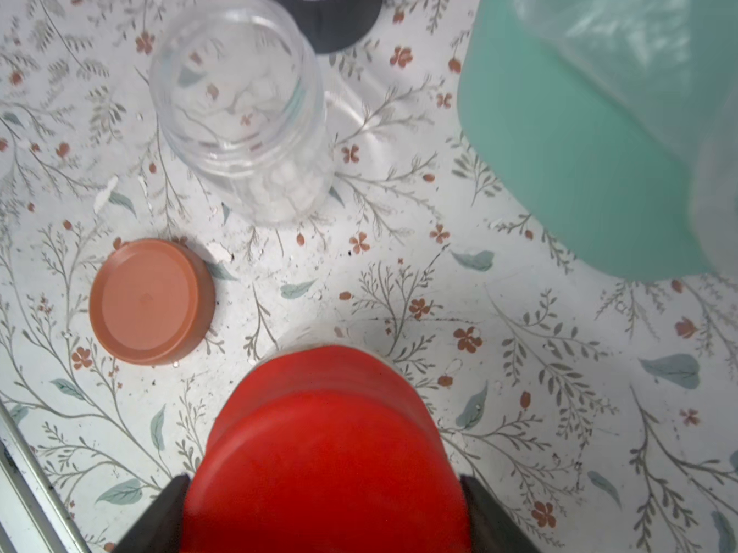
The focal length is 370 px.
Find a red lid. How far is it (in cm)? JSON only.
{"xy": [327, 515], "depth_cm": 7.8}
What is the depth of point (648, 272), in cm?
20.2
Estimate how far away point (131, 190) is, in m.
0.286
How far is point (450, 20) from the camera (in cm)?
27.6
